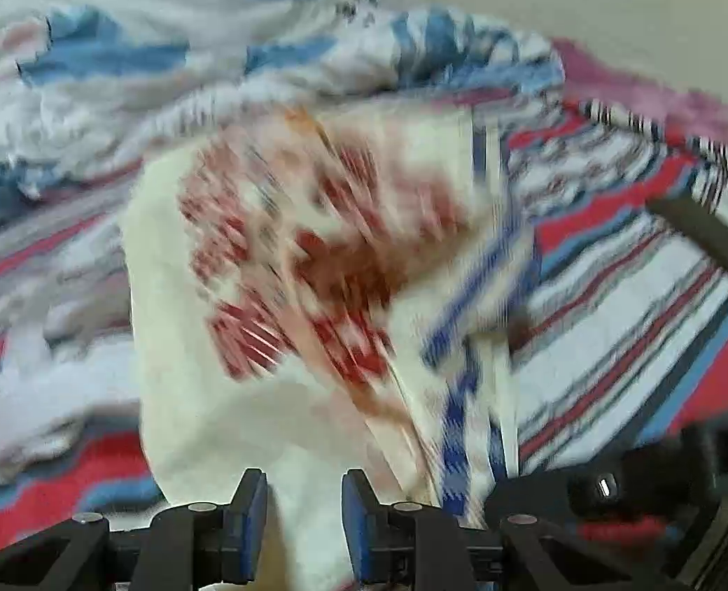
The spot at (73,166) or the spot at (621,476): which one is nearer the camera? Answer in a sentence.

It's the spot at (621,476).

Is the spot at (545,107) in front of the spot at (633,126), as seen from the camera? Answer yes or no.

no

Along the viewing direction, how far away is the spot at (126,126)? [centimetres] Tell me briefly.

Estimated at 61.1 centimeters.

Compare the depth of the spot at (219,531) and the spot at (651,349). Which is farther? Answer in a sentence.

That's the spot at (651,349).

